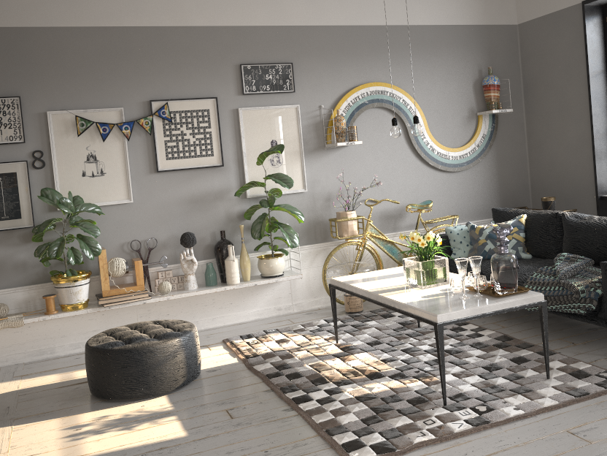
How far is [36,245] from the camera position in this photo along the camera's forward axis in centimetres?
521

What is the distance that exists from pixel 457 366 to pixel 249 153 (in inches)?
106

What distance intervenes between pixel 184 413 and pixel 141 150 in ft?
8.09

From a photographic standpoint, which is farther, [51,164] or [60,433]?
[51,164]

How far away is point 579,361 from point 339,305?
8.32ft

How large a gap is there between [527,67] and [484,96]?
620mm

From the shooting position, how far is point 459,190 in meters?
6.59

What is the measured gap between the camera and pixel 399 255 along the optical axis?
20.2ft

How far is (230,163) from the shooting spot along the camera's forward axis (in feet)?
18.8

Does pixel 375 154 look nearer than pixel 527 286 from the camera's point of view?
No

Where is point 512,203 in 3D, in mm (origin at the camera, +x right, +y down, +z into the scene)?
(2238, -262, 6837)

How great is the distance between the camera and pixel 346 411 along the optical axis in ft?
11.5

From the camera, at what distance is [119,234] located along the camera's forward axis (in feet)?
17.8

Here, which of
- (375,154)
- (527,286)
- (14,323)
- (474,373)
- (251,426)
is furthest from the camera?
(375,154)

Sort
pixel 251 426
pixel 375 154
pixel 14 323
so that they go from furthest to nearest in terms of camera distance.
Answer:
pixel 375 154 → pixel 14 323 → pixel 251 426

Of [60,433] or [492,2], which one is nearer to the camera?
[60,433]

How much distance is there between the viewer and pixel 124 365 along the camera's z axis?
13.2ft

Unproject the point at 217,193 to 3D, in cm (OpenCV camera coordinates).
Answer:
(-76, -31, 570)

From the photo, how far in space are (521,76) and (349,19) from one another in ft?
6.83

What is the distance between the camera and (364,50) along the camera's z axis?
20.1 feet

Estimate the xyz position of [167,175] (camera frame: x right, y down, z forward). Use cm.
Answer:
(-116, -45, 554)

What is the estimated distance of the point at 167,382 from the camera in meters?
4.11

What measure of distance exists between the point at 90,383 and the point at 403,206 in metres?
3.40
